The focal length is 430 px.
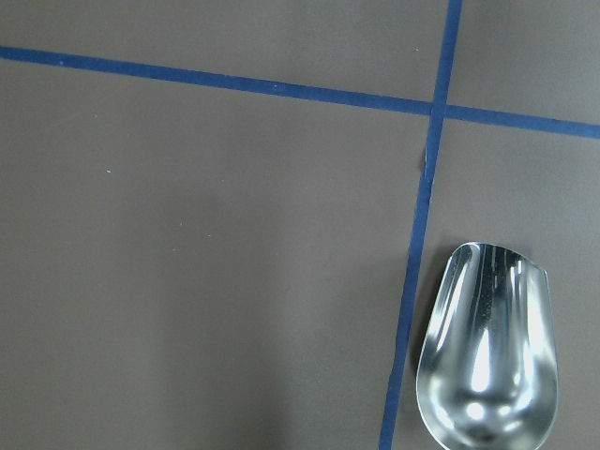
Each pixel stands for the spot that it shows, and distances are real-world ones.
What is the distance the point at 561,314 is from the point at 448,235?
10.6cm

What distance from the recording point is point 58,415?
1.119 ft

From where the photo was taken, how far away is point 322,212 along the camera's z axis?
12.95 inches

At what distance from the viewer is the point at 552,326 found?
312mm

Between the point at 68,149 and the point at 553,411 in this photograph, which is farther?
the point at 68,149

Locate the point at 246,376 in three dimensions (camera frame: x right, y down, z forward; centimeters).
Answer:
(-4.3, 11.9, 33.7)

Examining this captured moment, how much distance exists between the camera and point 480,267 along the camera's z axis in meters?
0.317

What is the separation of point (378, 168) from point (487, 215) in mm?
90

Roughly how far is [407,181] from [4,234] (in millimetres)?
313

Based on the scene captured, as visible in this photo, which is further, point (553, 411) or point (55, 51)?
point (55, 51)

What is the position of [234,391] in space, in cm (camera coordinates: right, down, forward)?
(-5.2, 13.1, 33.7)

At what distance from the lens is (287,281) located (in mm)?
332

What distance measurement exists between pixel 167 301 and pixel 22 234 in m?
0.123

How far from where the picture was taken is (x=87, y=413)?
1.117 ft

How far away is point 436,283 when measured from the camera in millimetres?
330

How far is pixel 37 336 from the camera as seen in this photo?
0.338m

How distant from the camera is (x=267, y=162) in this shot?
0.328m

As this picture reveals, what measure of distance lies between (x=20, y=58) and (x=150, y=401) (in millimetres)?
282

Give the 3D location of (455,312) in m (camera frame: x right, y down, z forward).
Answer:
(0.112, 0.065, 0.315)

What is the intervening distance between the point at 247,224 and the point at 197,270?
5.3cm
